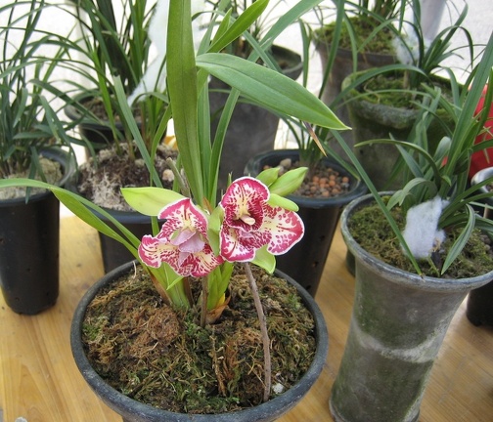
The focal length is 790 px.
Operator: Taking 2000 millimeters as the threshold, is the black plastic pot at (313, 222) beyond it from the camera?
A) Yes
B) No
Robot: B
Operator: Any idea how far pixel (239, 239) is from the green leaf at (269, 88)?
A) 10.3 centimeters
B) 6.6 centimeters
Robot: A
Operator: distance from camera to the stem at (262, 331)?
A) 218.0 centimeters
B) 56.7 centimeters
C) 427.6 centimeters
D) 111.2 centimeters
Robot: B
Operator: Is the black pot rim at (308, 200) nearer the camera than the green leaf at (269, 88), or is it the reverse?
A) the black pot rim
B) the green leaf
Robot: B
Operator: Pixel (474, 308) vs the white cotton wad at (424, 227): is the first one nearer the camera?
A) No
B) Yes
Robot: A
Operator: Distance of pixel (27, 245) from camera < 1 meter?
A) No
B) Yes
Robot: B
